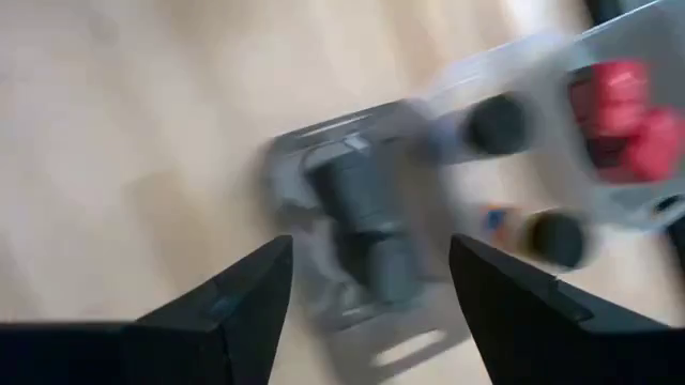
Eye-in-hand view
1 cm — is the point at <58, 326> closer than that to the camera? Answer yes or no.
No.

70 cm — is the point at <208, 242> closer than that to the camera? Answer yes or no.
Yes.

20 cm — is the point at <451, 211> closer than that to the camera? Answer yes or no.
No.

16 cm — is the point at <526, 59> closer than that to the camera? Answer yes or no.
No.

16 cm — is the point at <552, 353> closer than that to the camera? Answer yes or no.
Yes.

17 cm — is the point at <489, 225> closer than that to the camera? Answer yes or no.
No.

How far from the camera would you say the point at <265, 133> is in cm? Roughly is fine. Just the number.
32

Tell me how far it is between the point at <552, 353> and the point at <526, 59>. (in cm) Roughly is fine. Just the number.
40

